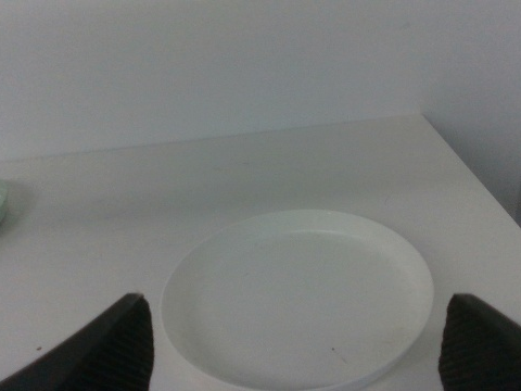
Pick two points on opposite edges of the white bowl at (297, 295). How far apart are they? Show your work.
Actual size ≈ 18.3 cm
Edge pixels: (163, 300), (432, 300)
Size in pixels = 432 − 163 = 269 px
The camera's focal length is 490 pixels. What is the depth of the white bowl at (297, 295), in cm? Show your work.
Depth = focal length × actual size / size in pixels = 490 × 18.3 / 269 = 33.3 cm
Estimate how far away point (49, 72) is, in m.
0.60
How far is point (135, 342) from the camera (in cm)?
10.5
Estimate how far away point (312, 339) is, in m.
0.32
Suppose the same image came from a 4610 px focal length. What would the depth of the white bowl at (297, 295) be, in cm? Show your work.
Depth = focal length × actual size / size in pixels = 4610 × 18.3 / 269 = 313.6 cm
